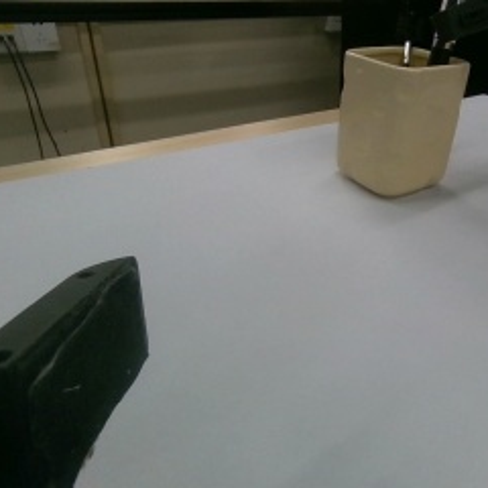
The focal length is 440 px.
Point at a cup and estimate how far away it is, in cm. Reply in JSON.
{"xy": [401, 100], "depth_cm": 32.9}
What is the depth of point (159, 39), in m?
1.422
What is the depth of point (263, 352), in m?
0.229
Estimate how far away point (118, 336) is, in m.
0.079
